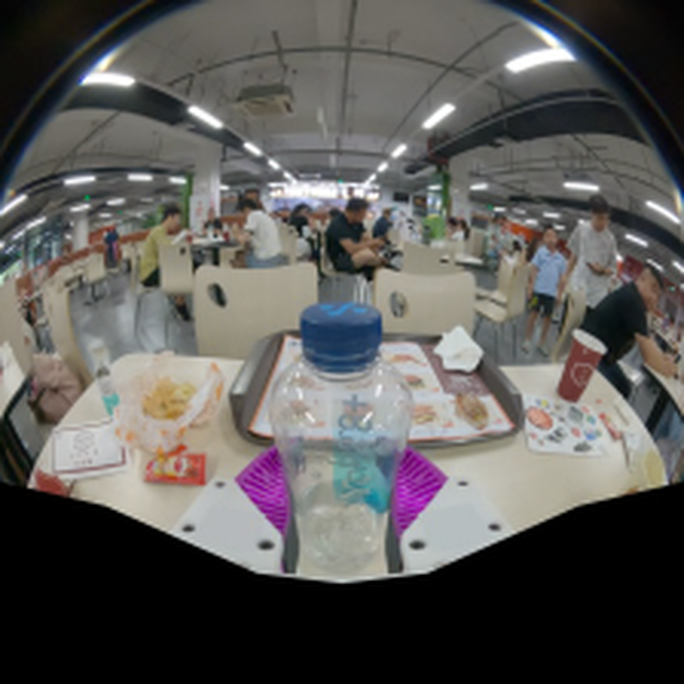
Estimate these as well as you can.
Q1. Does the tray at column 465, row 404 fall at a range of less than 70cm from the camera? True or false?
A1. True

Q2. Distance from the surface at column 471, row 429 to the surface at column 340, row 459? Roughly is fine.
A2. Approximately 30cm

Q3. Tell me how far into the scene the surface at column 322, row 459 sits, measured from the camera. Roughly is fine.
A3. Approximately 8cm

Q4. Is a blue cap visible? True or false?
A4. True

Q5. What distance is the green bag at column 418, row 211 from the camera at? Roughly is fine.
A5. I can't spot any green bag.

